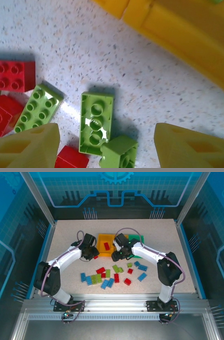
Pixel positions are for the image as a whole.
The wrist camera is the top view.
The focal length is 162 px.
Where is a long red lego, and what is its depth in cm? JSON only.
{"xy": [3, 75], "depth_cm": 16.8}
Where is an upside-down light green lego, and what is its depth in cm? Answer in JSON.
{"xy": [96, 121], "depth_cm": 16.4}
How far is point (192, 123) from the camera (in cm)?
15.6
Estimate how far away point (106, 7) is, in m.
0.127
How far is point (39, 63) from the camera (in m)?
0.178
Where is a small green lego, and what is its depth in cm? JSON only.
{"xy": [121, 151], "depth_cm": 14.2}
